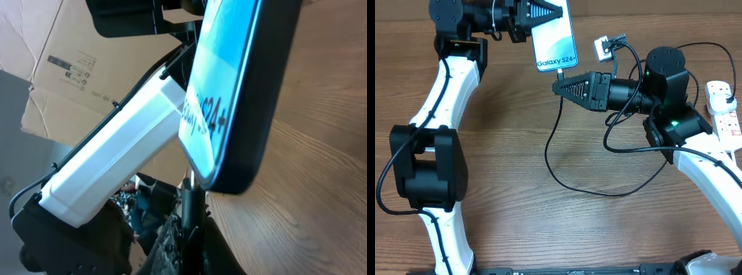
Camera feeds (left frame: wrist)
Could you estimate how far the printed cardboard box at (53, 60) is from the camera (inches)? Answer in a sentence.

In camera coordinates, the printed cardboard box at (53, 60) has a depth of 30.7 inches.

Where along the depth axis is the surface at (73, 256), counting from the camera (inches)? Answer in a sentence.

The estimated depth of the surface at (73, 256) from the camera is 10.7 inches.

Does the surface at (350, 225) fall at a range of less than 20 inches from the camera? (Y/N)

Y

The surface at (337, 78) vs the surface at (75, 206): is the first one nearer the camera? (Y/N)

N

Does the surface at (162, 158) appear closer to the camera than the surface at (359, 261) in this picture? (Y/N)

N

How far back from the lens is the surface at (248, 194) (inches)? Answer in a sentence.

From the lens, the surface at (248, 194) is about 27.1 inches away.

